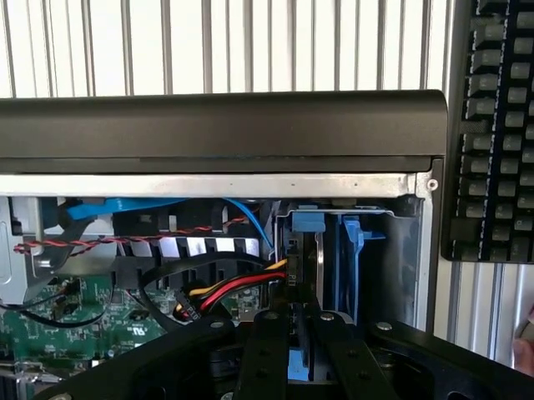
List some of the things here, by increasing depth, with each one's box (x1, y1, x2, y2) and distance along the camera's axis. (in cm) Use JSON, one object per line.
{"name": "black power cable", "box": [138, 252, 269, 332], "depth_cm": 22.9}
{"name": "black keyboard", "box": [442, 0, 534, 263], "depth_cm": 28.1}
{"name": "black power cable", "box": [8, 273, 116, 329], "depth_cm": 31.7}
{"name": "green circuit board", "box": [0, 277, 259, 380], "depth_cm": 34.3}

